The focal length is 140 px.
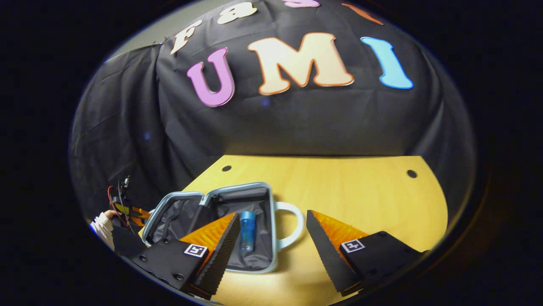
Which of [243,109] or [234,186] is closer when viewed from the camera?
[234,186]

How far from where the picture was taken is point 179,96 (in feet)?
1.87

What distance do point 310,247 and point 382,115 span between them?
568 mm

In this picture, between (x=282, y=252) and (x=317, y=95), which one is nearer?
(x=282, y=252)

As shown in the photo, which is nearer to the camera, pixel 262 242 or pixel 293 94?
pixel 262 242

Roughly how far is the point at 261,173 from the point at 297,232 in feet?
1.17

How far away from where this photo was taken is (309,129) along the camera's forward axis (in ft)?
1.70

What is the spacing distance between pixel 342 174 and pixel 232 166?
52.6 centimetres

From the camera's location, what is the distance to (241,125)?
600mm

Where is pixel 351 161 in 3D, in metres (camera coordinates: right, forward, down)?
(0.343, 0.505, 0.019)

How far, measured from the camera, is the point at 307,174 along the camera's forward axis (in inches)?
19.95

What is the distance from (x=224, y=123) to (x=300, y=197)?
1.676 ft

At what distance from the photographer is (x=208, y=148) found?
760mm

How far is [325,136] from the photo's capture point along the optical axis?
1.682 ft

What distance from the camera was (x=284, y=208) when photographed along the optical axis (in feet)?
1.11

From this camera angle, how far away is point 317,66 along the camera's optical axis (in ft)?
1.20

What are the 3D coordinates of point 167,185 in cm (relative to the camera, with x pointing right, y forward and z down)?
(-75.4, 74.1, 22.5)

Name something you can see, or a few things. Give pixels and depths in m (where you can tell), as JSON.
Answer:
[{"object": "wooden table", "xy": [360, 195], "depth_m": 0.351}, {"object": "white sleeve", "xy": [102, 222]}, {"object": "handle", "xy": [294, 225]}, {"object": "blue bottle", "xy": [247, 232], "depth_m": 0.304}, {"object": "pale blue suitcase", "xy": [272, 230], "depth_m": 0.274}]
